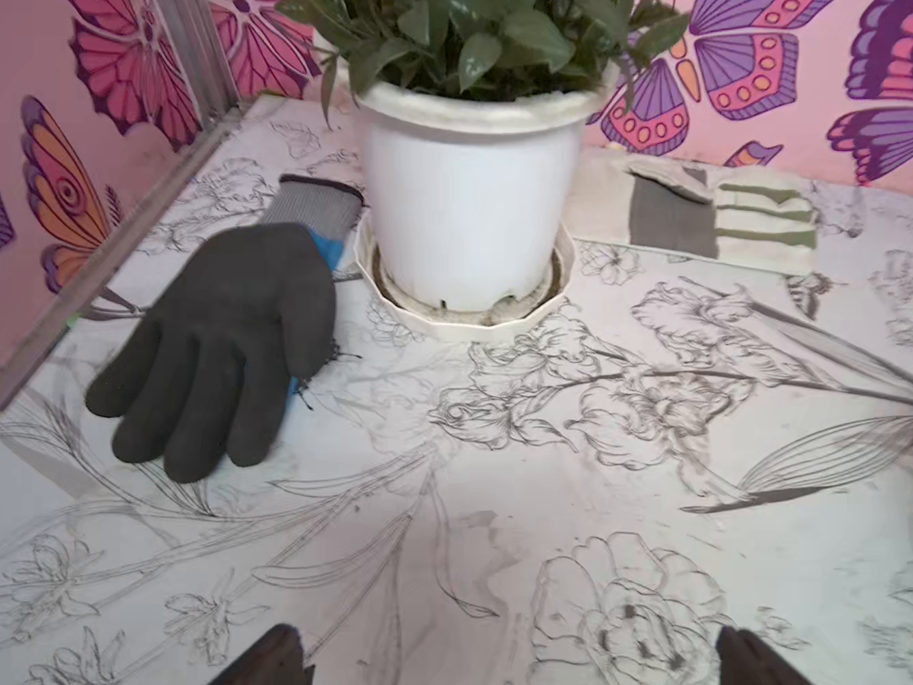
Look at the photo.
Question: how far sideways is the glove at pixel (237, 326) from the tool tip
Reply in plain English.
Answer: Measured left/right from the fingertips, the glove at pixel (237, 326) sits 168 mm left.

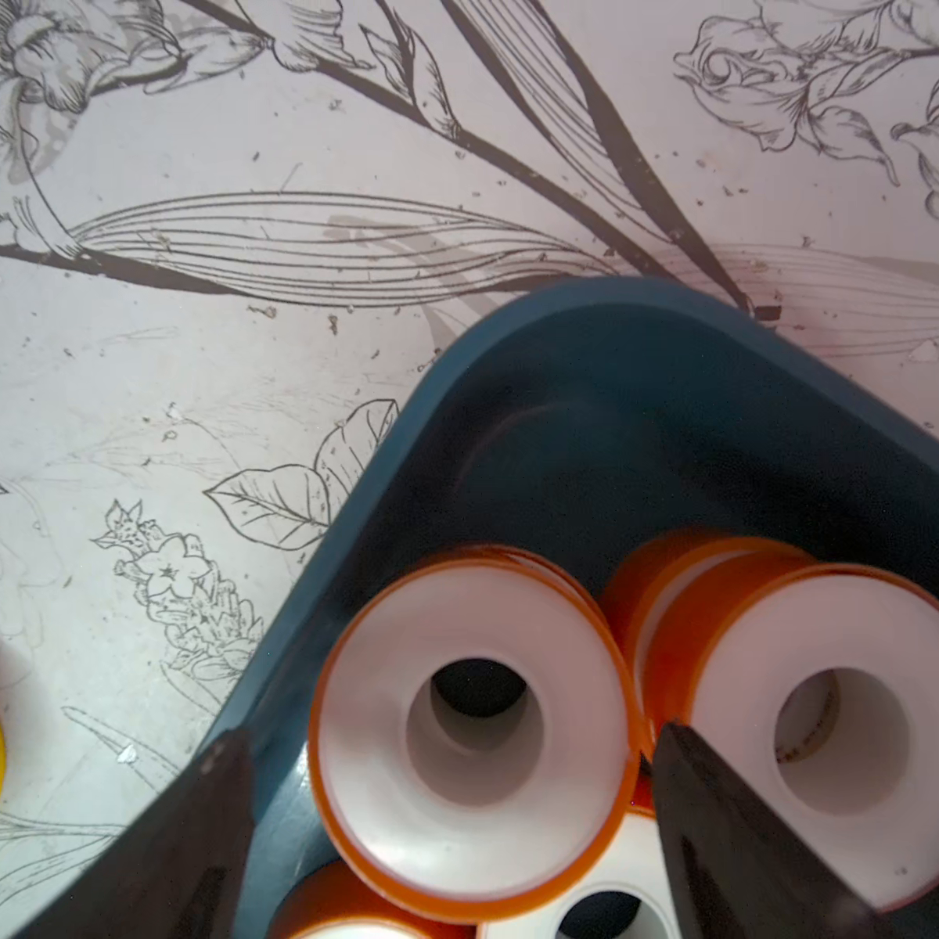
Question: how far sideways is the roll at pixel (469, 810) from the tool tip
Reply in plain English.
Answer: Measured left/right from the fingertips, the roll at pixel (469, 810) sits 3 mm right.

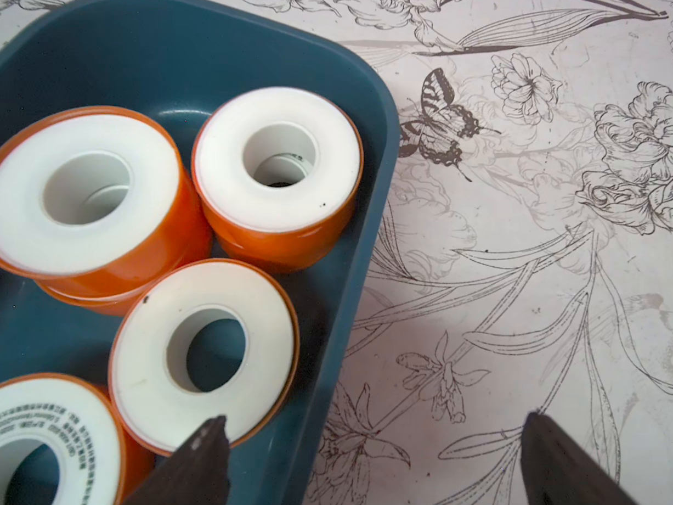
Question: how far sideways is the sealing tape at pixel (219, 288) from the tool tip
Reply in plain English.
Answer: Measured left/right from the fingertips, the sealing tape at pixel (219, 288) sits 68 mm left.

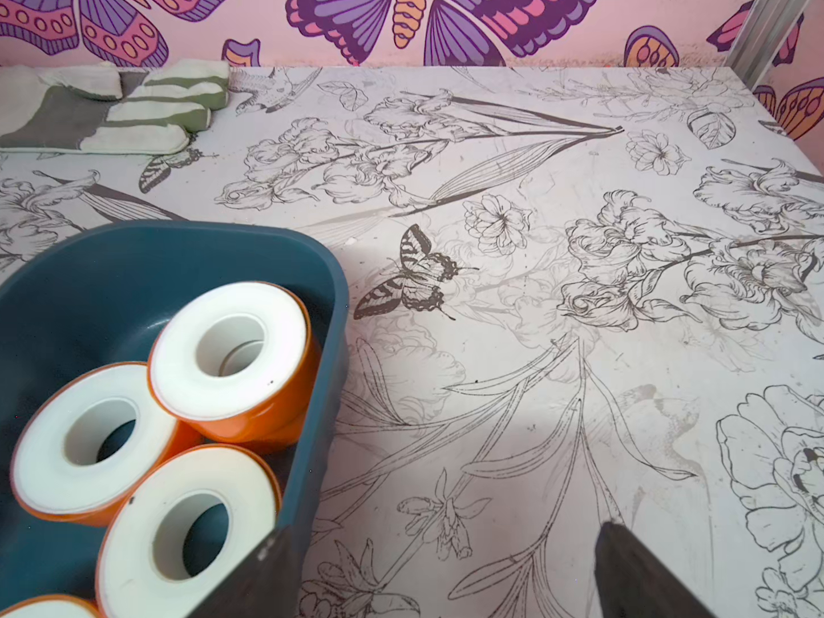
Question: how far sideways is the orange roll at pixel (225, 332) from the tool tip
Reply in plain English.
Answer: Measured left/right from the fingertips, the orange roll at pixel (225, 332) sits 110 mm left.

